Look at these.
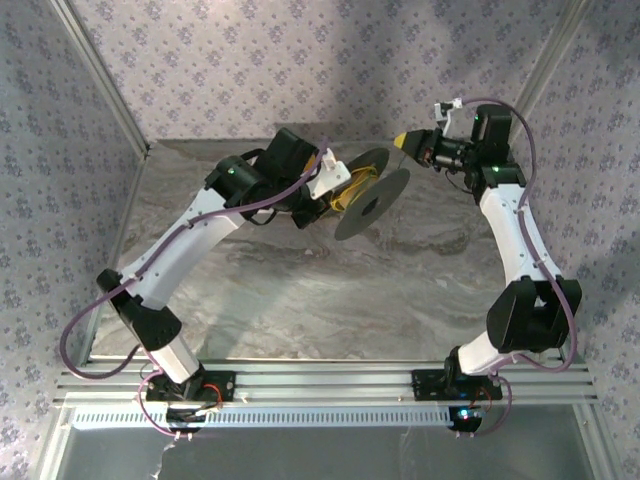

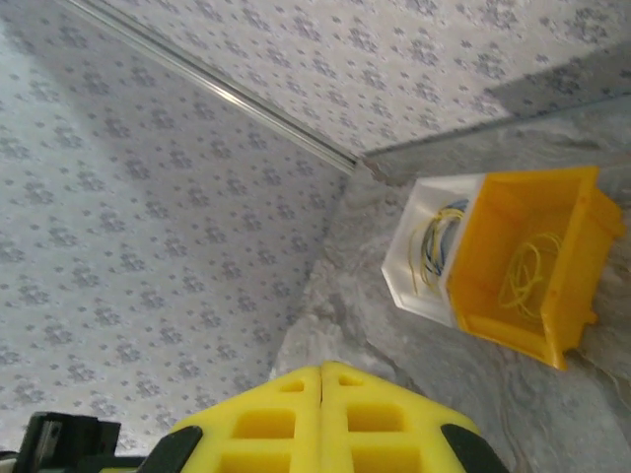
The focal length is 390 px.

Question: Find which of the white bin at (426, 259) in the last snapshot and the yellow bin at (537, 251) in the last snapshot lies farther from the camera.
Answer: white bin

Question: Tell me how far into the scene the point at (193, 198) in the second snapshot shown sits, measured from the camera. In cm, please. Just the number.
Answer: 82.2

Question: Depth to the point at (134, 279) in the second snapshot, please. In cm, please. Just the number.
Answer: 77.7

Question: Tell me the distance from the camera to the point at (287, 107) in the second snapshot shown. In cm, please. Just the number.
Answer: 83.9

